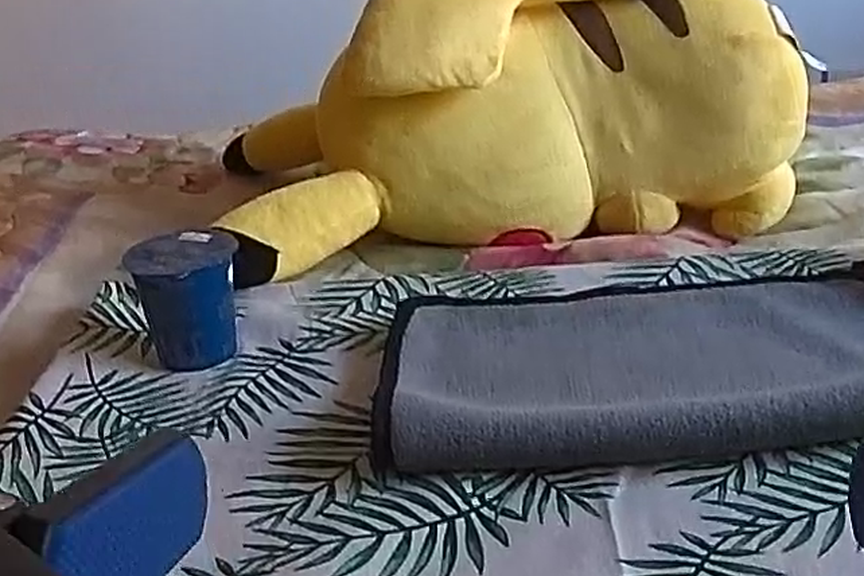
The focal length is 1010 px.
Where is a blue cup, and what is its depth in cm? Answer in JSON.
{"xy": [183, 303], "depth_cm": 53.7}
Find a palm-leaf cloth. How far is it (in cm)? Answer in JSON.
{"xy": [470, 565], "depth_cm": 39.1}
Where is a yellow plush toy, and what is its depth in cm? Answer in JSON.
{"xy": [552, 113], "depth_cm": 74.8}
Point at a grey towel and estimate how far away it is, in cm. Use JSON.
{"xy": [665, 370], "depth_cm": 51.8}
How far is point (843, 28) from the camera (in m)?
1.797
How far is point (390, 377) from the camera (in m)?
0.505
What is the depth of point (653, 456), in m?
0.453
